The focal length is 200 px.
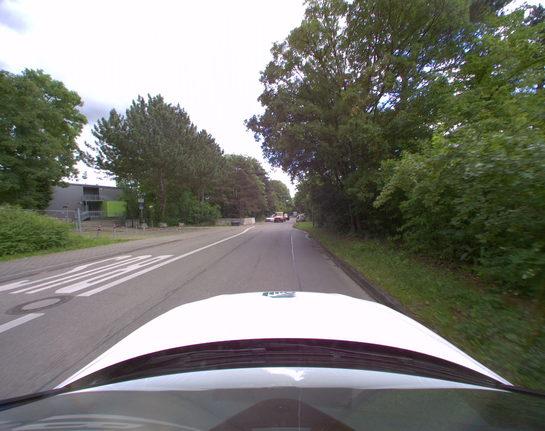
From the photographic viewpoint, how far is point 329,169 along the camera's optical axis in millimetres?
15214

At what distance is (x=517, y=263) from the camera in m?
2.79

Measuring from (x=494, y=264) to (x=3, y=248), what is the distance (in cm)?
1436

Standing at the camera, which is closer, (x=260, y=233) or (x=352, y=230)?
(x=352, y=230)

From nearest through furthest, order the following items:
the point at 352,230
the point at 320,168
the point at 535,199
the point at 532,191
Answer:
the point at 532,191
the point at 535,199
the point at 352,230
the point at 320,168

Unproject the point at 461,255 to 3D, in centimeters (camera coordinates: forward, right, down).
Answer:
(382, 348, 76)

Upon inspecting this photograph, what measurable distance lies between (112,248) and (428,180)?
39.5ft

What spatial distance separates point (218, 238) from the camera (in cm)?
1414

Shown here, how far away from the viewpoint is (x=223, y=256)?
303 inches

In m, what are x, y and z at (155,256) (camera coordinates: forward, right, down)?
(7.98, -4.72, 1.63)

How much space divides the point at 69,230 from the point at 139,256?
4.75 meters

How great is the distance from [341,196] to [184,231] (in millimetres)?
15952

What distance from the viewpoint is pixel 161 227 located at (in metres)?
22.9

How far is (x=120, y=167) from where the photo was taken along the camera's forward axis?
71.7 feet

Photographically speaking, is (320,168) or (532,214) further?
(320,168)

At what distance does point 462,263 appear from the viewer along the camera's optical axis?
4.27m

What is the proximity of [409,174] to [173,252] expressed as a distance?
896 cm

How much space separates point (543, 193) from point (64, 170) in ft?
149

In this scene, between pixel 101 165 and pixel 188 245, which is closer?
pixel 188 245

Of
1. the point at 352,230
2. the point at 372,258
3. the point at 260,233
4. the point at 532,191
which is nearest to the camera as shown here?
the point at 532,191

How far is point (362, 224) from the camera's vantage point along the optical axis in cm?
1041

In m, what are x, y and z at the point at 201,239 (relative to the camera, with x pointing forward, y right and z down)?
(13.79, -5.06, 1.66)

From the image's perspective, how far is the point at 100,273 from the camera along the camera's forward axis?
5687 mm
